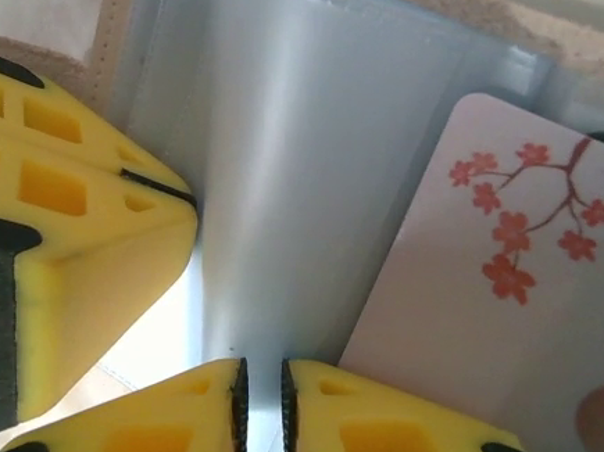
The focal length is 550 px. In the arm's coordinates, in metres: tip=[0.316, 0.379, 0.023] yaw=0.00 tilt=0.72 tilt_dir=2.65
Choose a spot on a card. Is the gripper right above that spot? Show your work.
Card: at (538, 301)
Spot straight below the gripper: (272, 381)
Error right in the image ≈ 0.041 m
Error up in the image ≈ 0.024 m
Image right, in the arm's axes = (cos(yaw), sin(yaw)) = (cos(0.00), sin(0.00)) = (1.000, 0.000)
Image up, in the arm's axes = (-sin(yaw), cos(yaw)) = (0.000, 1.000)
Move = error right × image right + error up × image up = 0.041 × (1.000, 0.000) + 0.024 × (0.000, 1.000) = (0.041, 0.024) m
Goal = tip + move = (0.316, 0.379) + (0.041, 0.024) = (0.357, 0.403) m
Distance to move = √(0.041² + 0.024²) = 0.048 m
Lined up (within 0.02 m)? 0.048 ≥ 0.02, so no
